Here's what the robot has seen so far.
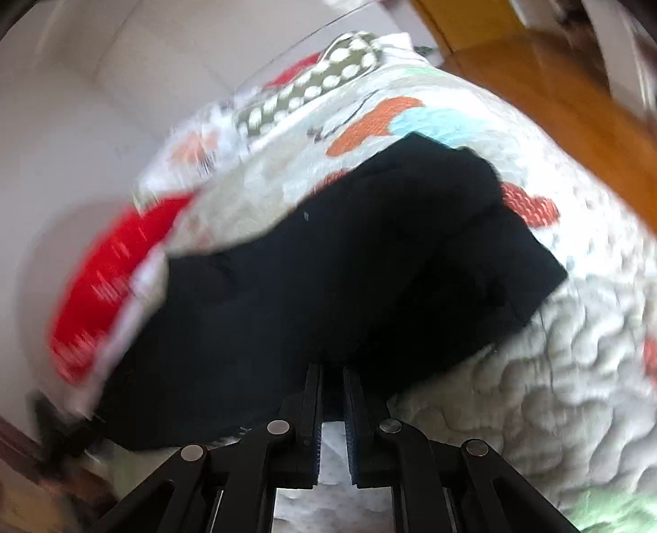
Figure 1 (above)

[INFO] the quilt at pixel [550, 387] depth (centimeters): 7
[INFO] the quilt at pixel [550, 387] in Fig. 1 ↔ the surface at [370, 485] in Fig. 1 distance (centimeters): 7
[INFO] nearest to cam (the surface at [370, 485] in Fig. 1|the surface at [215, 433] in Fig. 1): surface at [370, 485] in Fig. 1
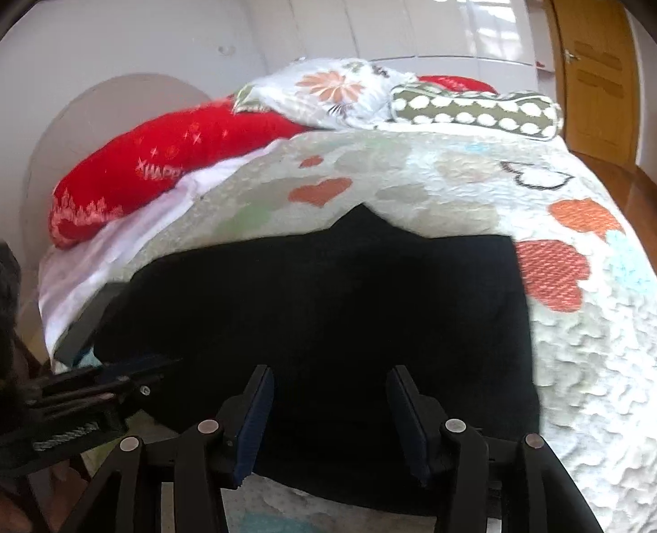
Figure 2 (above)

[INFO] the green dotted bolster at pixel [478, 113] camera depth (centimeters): 48
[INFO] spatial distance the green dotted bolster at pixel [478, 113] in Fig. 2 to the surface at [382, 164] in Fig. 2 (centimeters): 32
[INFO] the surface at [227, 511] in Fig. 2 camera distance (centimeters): 10
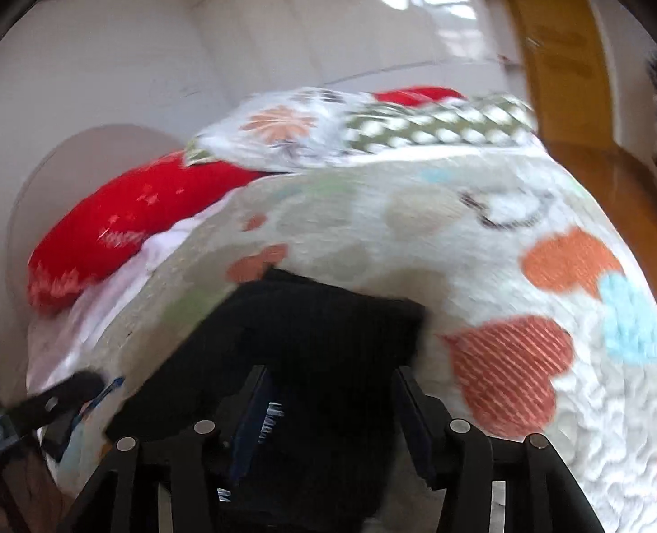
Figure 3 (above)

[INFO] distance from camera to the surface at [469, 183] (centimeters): 33
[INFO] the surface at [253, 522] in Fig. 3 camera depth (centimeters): 9
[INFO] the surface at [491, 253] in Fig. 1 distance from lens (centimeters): 10
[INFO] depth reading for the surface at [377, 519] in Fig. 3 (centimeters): 10
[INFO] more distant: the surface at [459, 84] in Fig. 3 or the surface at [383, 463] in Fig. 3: surface at [459, 84] in Fig. 3
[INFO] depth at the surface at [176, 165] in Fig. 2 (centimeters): 67
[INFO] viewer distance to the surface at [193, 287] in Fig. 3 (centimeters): 36
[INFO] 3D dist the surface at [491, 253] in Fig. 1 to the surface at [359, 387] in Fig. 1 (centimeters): 7
